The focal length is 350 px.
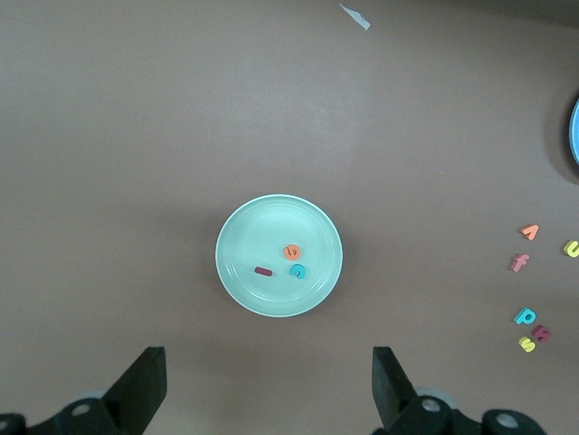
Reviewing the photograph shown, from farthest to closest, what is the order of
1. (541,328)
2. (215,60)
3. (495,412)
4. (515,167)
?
(541,328) → (515,167) → (215,60) → (495,412)

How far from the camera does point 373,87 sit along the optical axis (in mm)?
530

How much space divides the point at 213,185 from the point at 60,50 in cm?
29.6

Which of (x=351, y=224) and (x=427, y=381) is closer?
(x=351, y=224)

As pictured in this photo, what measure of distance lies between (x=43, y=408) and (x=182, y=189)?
1.524 feet

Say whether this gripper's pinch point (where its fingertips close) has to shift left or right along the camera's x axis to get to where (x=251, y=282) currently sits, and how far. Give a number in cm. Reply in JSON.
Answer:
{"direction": "left", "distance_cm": 5.6}

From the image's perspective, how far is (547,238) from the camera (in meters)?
0.576

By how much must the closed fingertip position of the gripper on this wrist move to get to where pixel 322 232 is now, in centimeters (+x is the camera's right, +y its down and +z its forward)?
(5.8, -4.5, 39.6)

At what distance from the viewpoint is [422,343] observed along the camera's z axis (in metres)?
0.605

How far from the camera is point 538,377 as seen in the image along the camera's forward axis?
0.621 meters

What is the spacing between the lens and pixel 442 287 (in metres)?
0.588

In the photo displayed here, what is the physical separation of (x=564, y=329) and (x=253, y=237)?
1.840 feet

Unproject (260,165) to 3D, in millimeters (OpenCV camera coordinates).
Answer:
(-50, -87, 547)

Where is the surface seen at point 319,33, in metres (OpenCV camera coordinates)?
(0.041, -0.278, 0.515)

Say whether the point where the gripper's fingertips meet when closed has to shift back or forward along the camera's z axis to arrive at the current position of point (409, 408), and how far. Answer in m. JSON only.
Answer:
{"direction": "back", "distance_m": 0.059}

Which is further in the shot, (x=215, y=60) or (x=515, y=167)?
(x=515, y=167)

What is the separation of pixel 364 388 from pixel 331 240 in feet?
0.921

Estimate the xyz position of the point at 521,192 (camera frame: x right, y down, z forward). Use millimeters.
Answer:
(371, -47, 562)

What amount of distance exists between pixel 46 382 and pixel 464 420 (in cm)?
72.6

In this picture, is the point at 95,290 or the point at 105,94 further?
the point at 95,290

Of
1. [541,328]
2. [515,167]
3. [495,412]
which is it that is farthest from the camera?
[541,328]

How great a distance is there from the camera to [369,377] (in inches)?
24.19

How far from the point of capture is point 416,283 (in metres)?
0.585

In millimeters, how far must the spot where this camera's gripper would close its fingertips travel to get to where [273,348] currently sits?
465

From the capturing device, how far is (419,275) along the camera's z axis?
58.3 cm

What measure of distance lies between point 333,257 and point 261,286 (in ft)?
0.420

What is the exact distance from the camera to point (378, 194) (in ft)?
1.833
